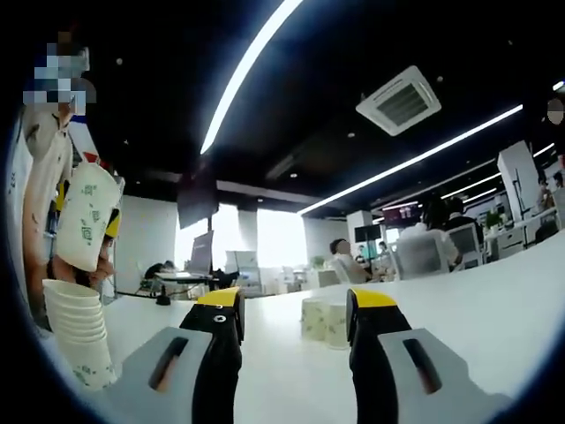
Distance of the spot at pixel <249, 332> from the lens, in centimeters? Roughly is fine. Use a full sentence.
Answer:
The spot at pixel <249, 332> is at a depth of 36 centimeters.
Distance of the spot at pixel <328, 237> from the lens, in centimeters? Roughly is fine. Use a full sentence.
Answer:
The spot at pixel <328, 237> is at a depth of 656 centimeters.
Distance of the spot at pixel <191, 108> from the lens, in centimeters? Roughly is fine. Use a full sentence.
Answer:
The spot at pixel <191, 108> is at a depth of 206 centimeters.
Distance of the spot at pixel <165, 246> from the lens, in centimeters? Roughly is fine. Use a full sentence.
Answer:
The spot at pixel <165, 246> is at a depth of 385 centimeters.
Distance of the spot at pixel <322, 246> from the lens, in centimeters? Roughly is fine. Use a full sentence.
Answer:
The spot at pixel <322, 246> is at a depth of 629 centimeters.
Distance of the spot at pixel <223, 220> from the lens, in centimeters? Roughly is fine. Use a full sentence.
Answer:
The spot at pixel <223, 220> is at a depth of 495 centimeters.
